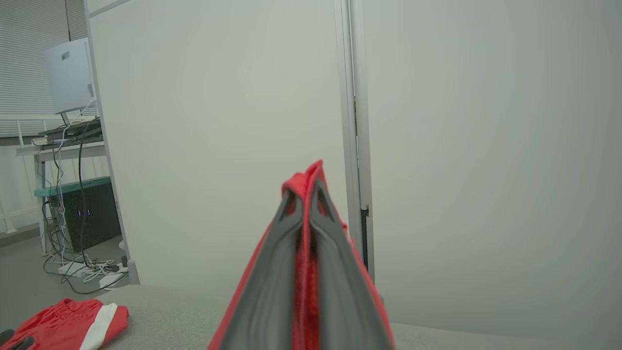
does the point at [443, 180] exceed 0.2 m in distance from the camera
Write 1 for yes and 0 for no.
1

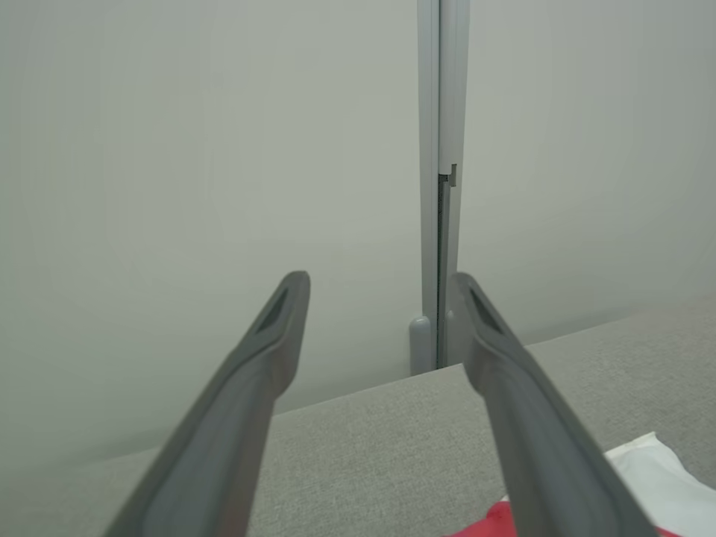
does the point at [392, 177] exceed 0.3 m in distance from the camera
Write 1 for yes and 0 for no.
1

